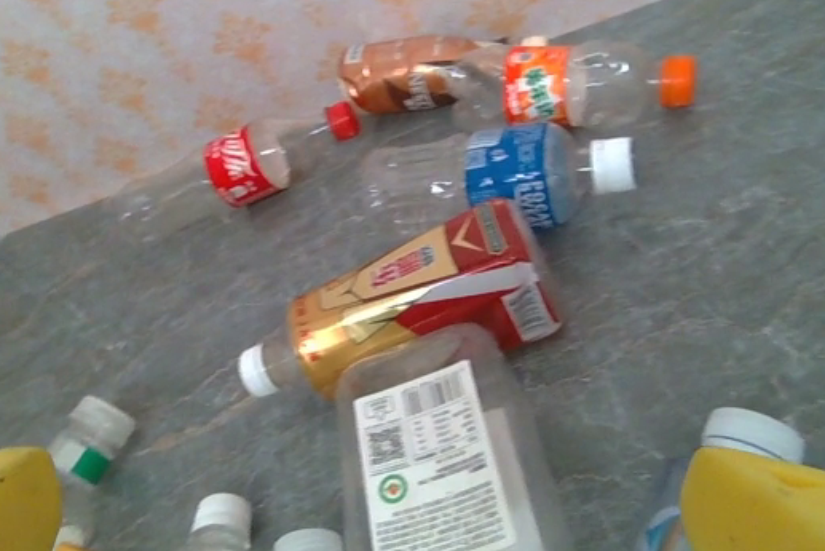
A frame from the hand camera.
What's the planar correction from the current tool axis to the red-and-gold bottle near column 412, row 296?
right 22mm, then down 91mm
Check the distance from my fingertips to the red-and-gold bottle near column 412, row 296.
224mm
